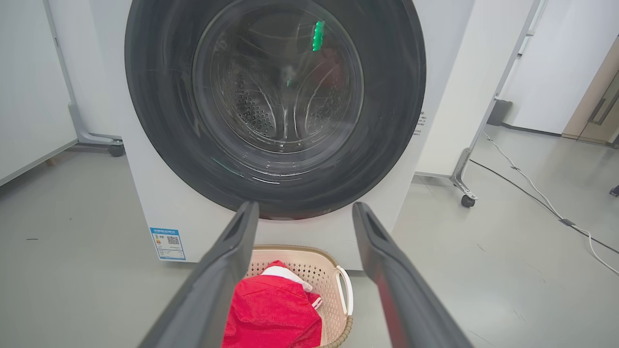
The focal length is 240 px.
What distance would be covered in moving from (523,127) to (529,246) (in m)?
2.614

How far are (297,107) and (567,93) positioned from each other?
3621 mm

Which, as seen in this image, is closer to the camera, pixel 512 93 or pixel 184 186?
pixel 184 186

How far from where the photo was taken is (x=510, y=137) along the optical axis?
7.739 feet

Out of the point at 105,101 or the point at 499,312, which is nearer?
the point at 499,312

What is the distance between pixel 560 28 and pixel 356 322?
11.377 ft

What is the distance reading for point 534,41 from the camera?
90.20 inches

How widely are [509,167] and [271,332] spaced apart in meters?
1.936

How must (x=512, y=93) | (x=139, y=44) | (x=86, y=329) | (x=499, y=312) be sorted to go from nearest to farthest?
1. (x=139, y=44)
2. (x=86, y=329)
3. (x=499, y=312)
4. (x=512, y=93)

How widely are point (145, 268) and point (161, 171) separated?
29.7 cm

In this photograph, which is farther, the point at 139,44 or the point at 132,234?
the point at 132,234

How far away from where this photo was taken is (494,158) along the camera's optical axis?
174.8cm

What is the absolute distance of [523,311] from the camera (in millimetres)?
621

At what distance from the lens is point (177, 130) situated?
407mm

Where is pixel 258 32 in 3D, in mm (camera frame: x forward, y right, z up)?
(386, -85, 256)

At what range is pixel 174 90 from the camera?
1.266 ft

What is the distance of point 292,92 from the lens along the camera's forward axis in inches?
17.45

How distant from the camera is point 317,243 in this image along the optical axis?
22.56 inches

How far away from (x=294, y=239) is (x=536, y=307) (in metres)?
0.715

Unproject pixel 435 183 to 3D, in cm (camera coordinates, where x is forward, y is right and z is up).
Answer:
(126.3, 67.8, 1.7)

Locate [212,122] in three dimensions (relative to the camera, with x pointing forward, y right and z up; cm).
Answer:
(44.1, -18.3, 12.1)

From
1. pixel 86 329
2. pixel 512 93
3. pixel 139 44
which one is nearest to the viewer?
pixel 139 44

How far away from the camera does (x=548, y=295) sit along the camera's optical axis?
2.232 ft
